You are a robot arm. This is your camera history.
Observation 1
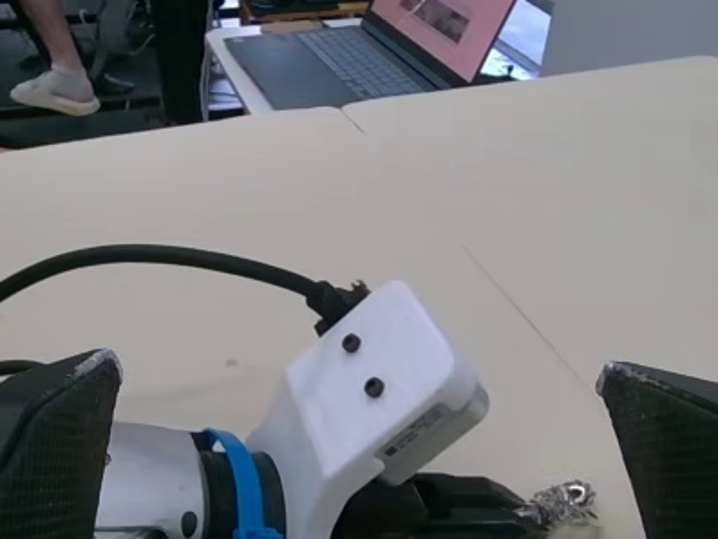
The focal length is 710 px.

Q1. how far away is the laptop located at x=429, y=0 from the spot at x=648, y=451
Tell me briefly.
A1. I get 41.7 in.

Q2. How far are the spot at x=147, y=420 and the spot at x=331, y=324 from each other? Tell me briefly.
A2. That's roughly 5.5 in.

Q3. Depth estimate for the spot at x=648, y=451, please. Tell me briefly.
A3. The spot at x=648, y=451 sits about 3.7 in away.

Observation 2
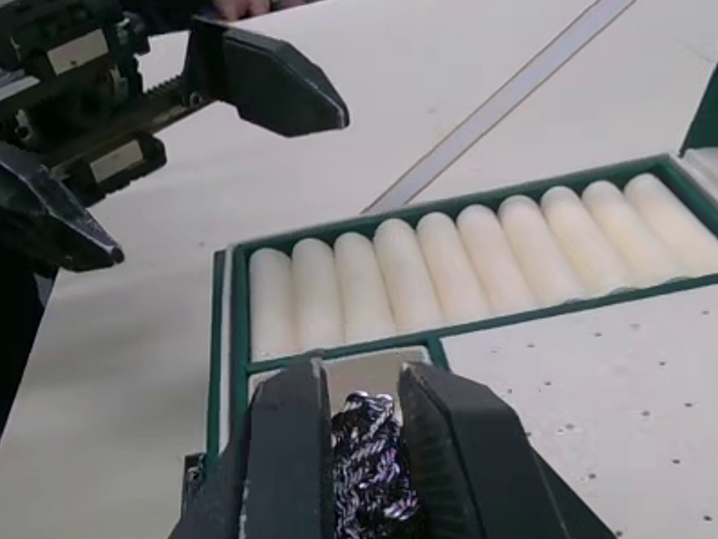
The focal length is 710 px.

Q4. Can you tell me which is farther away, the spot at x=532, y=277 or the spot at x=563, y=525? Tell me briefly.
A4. The spot at x=532, y=277 is farther.

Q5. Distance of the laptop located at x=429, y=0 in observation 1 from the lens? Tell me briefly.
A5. 42.0 in or so.

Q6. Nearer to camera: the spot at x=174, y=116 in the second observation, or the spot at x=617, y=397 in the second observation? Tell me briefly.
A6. the spot at x=617, y=397 in the second observation

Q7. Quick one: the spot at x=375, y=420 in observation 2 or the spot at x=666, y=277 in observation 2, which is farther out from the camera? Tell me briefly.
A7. It would be the spot at x=666, y=277 in observation 2.

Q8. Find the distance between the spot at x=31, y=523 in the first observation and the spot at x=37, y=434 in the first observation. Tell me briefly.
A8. Approximately 0.3 in.

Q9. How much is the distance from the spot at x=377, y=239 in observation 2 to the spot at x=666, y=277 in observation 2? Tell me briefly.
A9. It's about 4.0 in.

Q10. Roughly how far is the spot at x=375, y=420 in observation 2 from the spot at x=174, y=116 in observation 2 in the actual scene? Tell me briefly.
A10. approx 7.3 in

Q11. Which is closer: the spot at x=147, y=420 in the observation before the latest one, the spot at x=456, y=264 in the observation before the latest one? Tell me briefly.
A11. That's the spot at x=147, y=420 in the observation before the latest one.

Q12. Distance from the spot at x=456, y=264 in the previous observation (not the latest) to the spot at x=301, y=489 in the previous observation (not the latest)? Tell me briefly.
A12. That's roughly 10.1 in.

